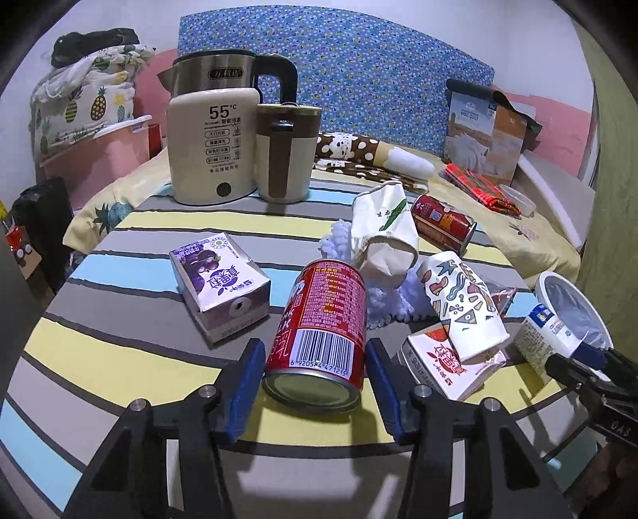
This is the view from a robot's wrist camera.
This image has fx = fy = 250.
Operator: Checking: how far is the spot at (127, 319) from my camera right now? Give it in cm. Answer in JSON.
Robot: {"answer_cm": 15.0}
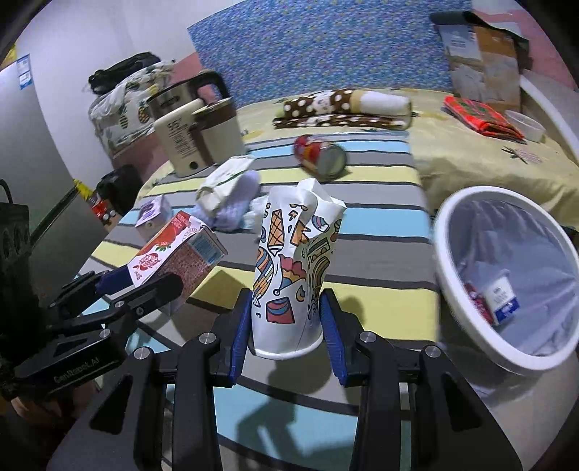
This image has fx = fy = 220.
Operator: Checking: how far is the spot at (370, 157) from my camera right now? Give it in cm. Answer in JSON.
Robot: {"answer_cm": 31.9}
